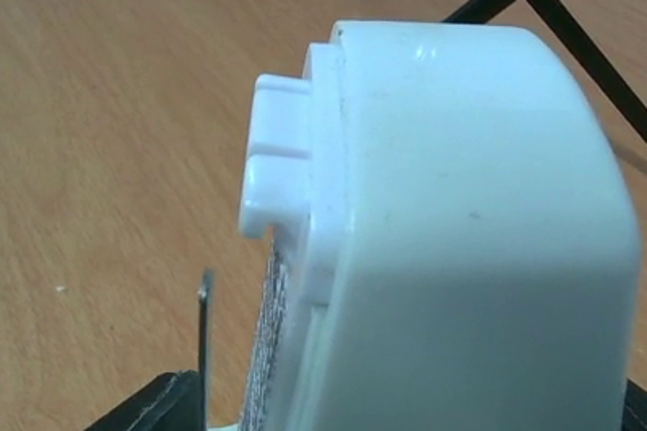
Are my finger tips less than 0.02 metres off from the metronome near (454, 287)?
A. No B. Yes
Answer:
A
